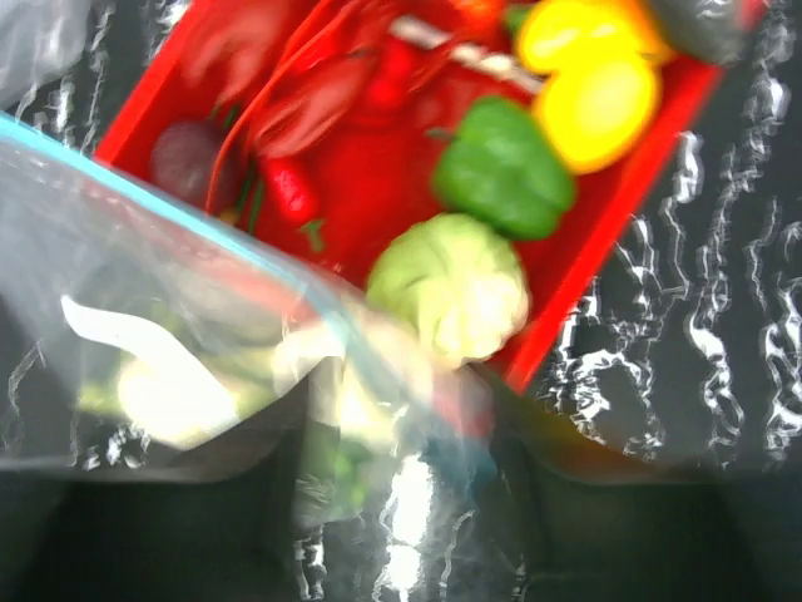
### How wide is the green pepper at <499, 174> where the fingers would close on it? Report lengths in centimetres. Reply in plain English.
The green pepper at <499, 174> is roughly 8.5 centimetres across.

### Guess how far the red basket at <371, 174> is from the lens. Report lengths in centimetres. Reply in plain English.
The red basket at <371, 174> lies at roughly 36.3 centimetres from the camera.

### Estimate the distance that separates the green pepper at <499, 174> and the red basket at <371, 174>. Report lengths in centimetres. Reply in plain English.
Measured point to point, the green pepper at <499, 174> and the red basket at <371, 174> are 10.9 centimetres apart.

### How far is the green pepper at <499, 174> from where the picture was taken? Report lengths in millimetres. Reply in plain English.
The green pepper at <499, 174> has a depth from the camera of 292 millimetres.

